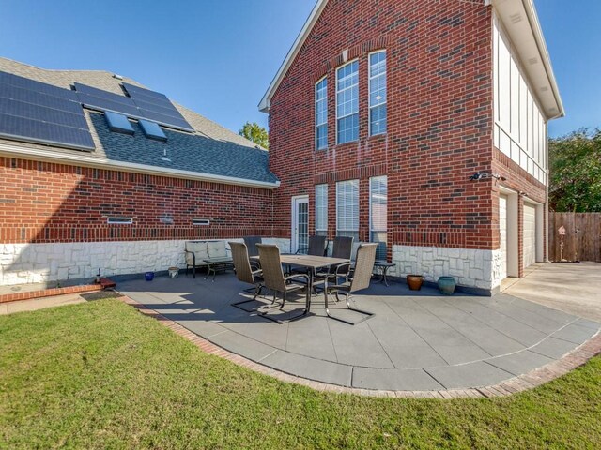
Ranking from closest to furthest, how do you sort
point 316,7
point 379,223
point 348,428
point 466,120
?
point 348,428 < point 466,120 < point 379,223 < point 316,7

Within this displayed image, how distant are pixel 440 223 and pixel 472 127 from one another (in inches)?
91.5

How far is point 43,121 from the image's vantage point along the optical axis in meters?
7.12

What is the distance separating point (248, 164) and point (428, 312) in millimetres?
8995

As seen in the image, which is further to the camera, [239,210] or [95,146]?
[239,210]

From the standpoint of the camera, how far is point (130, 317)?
4.70m

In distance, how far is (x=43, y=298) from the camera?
582 cm

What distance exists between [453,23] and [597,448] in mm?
8241

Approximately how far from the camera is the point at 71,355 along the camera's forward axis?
10.9ft

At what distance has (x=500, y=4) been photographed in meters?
6.31

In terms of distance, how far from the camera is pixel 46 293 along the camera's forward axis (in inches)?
233

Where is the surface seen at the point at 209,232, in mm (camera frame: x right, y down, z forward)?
(-3170, 279, 9719)

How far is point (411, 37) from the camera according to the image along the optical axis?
7551 millimetres

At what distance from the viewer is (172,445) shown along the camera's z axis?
2.01 m

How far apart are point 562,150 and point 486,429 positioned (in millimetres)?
23542

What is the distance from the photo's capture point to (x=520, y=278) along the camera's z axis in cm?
823

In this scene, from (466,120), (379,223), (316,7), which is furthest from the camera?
(316,7)

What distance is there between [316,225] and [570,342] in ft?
23.5

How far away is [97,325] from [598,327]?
25.7 feet

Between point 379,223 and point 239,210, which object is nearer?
point 379,223

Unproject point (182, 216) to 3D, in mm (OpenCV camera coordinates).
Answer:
(-3851, -292, 9078)

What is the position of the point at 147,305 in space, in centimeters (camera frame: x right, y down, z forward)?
(-301, 159, 548)

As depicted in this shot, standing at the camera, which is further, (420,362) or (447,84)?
(447,84)
